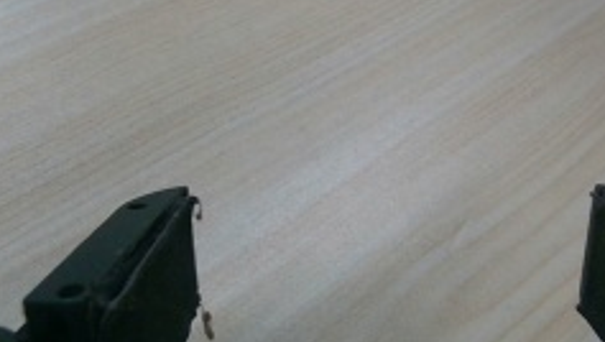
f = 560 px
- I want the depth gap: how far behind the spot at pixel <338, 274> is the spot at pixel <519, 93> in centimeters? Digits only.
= 3.6
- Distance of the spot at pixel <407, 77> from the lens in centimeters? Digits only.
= 16.7
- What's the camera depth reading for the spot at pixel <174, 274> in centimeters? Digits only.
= 8.2
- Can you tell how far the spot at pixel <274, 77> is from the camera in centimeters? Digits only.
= 16.1
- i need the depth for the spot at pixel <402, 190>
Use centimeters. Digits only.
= 14.6
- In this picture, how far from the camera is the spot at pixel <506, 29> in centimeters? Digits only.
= 18.2
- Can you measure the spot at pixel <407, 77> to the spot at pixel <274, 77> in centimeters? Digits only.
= 4.0
